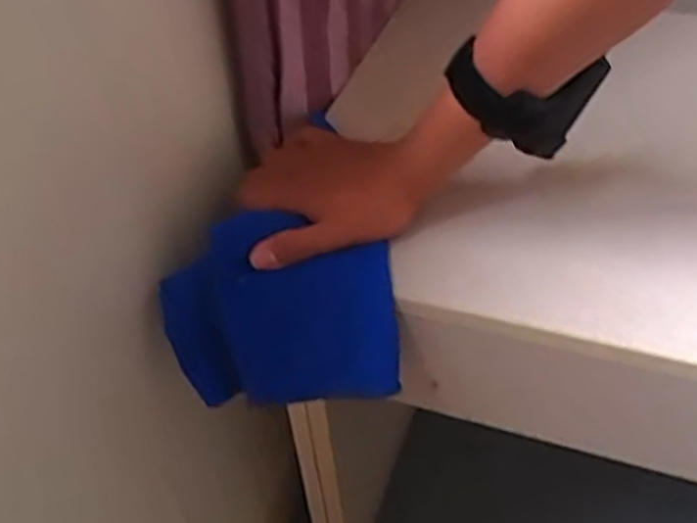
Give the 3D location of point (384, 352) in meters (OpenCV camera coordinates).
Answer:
(0.022, 0.057, 0.483)

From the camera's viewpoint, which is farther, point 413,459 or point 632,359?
point 413,459

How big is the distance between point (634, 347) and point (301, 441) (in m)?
0.309

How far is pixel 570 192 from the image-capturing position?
21.20 inches

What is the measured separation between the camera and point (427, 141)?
474 millimetres

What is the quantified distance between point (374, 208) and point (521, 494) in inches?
20.22

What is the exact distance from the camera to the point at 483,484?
0.876m

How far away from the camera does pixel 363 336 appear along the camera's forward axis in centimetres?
48.6

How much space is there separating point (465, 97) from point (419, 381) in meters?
0.197

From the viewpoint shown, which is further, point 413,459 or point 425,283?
point 413,459

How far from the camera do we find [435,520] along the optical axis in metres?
0.867

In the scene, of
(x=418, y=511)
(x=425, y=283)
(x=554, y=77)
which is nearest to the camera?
(x=554, y=77)

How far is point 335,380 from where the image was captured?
0.486 meters

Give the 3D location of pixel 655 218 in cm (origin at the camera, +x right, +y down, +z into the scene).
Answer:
(20.2, -2.8, 51.3)

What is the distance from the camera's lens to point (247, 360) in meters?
0.494

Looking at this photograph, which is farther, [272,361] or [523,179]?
[523,179]

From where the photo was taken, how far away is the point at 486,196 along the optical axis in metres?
0.529

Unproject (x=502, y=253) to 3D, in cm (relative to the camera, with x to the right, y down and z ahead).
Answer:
(9.8, -0.5, 49.3)

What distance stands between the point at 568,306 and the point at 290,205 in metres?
0.188

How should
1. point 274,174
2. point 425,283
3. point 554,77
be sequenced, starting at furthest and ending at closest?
point 274,174, point 425,283, point 554,77

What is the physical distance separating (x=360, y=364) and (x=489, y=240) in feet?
0.380

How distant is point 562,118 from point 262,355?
0.240 metres

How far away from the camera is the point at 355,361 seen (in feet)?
1.586
